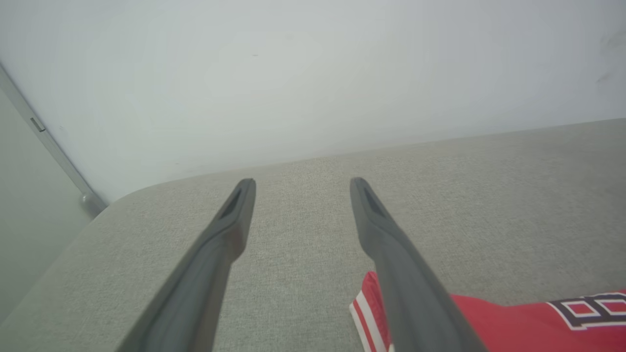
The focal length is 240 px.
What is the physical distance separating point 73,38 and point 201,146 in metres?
0.333

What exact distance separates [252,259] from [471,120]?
2.036ft

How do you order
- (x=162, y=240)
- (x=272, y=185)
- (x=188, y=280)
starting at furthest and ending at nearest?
(x=272, y=185) → (x=162, y=240) → (x=188, y=280)

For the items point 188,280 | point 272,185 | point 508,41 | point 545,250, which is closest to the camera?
point 188,280

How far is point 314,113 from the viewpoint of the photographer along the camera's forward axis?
572 mm

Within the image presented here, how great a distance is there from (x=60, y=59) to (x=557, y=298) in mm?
869

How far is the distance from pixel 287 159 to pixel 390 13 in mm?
400

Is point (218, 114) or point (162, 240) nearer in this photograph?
point (162, 240)

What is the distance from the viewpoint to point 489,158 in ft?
1.153

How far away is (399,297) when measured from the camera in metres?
0.061

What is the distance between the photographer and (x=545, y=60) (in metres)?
0.529

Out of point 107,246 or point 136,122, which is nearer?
point 107,246

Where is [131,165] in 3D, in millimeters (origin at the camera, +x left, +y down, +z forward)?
(493, -6, 634)

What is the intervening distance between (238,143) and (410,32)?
46.5 cm

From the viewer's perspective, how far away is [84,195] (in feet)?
2.118

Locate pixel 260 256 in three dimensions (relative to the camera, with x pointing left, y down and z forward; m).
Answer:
(0.057, 0.096, 0.256)

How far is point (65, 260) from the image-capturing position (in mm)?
302

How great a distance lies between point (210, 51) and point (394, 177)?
44.7 cm

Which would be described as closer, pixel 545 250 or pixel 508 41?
pixel 545 250

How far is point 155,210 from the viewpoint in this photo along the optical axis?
361 millimetres

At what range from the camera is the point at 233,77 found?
522mm

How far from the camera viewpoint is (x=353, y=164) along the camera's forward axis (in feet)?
1.293

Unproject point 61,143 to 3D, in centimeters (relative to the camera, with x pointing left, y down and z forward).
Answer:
(65.7, -6.4, 58.9)
